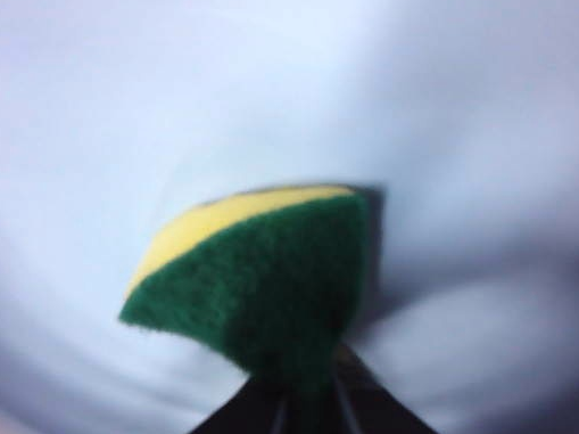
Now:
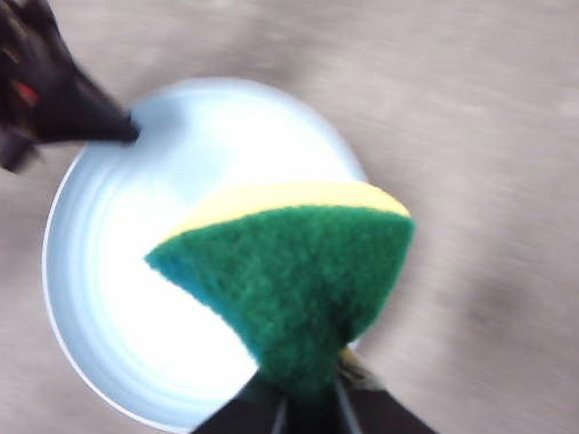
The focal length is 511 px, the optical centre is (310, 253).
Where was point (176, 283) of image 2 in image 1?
moved
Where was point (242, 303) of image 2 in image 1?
moved
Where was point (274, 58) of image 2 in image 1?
out of view
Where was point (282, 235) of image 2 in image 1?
moved
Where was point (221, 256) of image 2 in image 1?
moved
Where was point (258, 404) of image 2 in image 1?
on the gripper
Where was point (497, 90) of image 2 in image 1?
out of view
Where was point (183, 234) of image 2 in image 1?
moved
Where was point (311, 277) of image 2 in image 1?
moved
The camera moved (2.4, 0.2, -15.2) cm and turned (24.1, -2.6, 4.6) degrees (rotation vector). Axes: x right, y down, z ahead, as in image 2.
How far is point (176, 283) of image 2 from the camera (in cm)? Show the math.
Match in image 1: it moved, so can't triangulate
Estimated depth ≈ 11.1 cm
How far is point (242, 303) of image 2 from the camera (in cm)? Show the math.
Match in image 1: it moved, so can't triangulate
Estimated depth ≈ 10.3 cm
